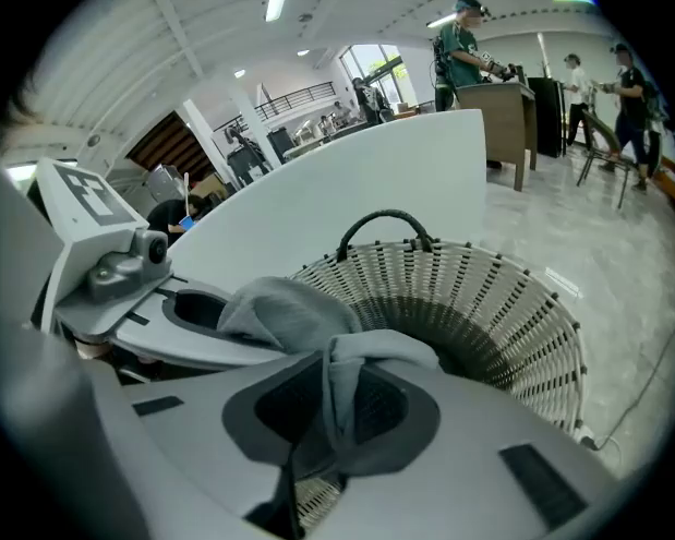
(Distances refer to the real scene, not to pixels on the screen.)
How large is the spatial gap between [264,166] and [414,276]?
2543mm

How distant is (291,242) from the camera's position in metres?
0.852

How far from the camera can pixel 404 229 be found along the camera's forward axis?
0.753 meters

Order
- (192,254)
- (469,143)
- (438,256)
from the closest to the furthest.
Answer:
(438,256)
(469,143)
(192,254)

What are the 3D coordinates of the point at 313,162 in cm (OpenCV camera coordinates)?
(-12.2, -55.0, 74.8)

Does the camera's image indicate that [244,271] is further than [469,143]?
Yes

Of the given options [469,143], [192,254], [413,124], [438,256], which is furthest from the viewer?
[192,254]

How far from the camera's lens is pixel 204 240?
697 millimetres

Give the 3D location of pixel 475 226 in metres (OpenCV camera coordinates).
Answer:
(0.612, -0.194, 0.590)

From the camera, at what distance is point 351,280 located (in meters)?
0.307

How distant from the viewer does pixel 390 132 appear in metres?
0.656

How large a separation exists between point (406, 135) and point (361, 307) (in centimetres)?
76.9

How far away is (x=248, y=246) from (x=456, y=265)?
2.832 feet

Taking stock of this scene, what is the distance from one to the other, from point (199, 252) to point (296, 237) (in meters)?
0.522

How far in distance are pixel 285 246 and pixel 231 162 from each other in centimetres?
273.0

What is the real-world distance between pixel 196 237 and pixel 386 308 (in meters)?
0.917

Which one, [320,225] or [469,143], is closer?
[469,143]

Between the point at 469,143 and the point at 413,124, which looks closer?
the point at 469,143

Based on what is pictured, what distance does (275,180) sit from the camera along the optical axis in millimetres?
723

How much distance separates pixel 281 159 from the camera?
7.839ft

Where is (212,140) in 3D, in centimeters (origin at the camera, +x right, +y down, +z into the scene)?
(-261.3, -270.7, 239.7)

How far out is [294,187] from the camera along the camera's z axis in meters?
0.764

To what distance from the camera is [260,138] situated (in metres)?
2.030
